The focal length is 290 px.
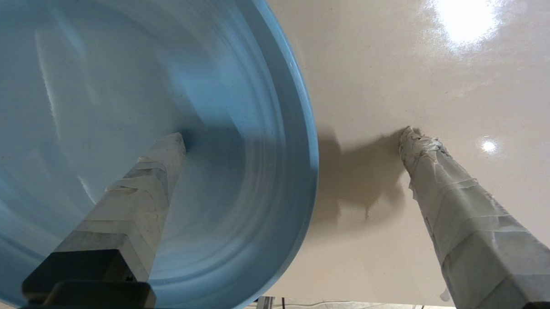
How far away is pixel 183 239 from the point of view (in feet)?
0.684

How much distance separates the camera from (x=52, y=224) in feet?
0.674

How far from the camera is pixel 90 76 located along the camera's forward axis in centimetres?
17.7

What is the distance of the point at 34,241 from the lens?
0.666 feet

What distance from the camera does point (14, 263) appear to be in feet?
0.642

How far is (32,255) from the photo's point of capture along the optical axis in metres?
0.201

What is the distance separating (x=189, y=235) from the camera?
20.7cm

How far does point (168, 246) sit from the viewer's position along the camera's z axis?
8.24 inches
